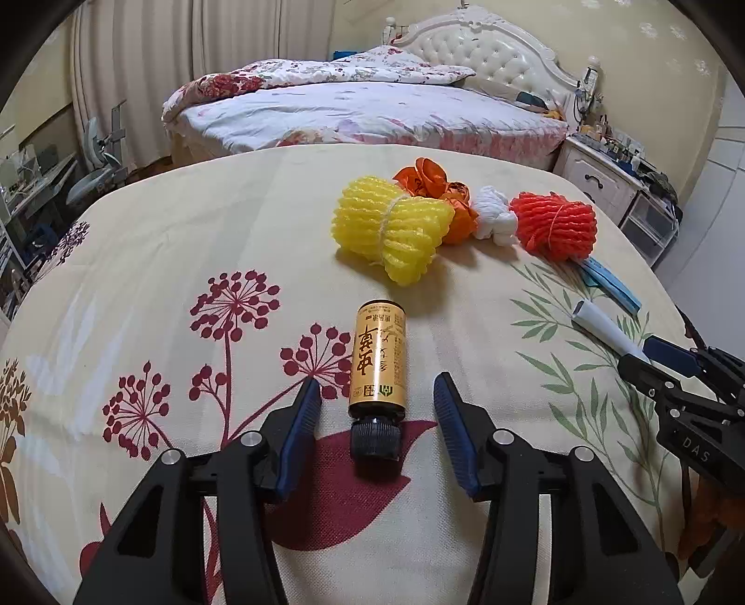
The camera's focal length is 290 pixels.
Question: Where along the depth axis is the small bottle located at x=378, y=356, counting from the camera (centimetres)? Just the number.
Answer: 11.5

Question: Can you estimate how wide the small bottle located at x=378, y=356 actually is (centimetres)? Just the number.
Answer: 2.2

